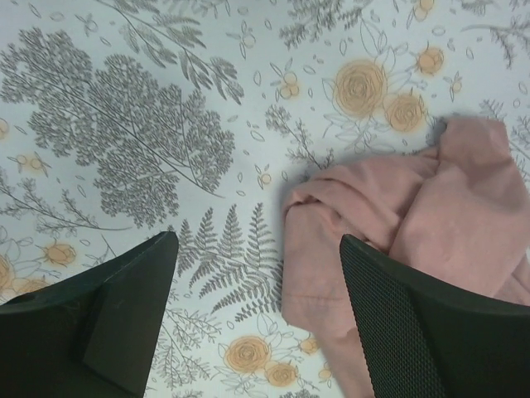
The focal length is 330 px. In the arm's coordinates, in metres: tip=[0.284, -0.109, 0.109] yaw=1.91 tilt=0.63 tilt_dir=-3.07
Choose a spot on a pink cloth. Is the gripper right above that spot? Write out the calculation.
Pink cloth: at (445, 209)
Where the gripper would land: (233, 191)
Gap right in the image ≈ 0.129 m
Gap up in the image ≈ -0.002 m
Image right, in the arm's axes = (cos(yaw), sin(yaw)) = (cos(1.91), sin(1.91)) = (-0.333, 0.943)
Image up, in the arm's axes = (-sin(yaw), cos(yaw)) = (-0.943, -0.333)
Move = gap right * image right + gap up * image up = 0.129 * (-0.333, 0.943) + (-0.002) * (-0.943, -0.333) = (-0.041, 0.122) m
Goal = tip + move = (0.284, -0.109) + (-0.041, 0.122) = (0.243, 0.013) m
Length of the move = sqrt((-0.041)^2 + 0.122^2) = 0.129 m
Lined up (within 0.02 m)? 0.129 >= 0.02, so no
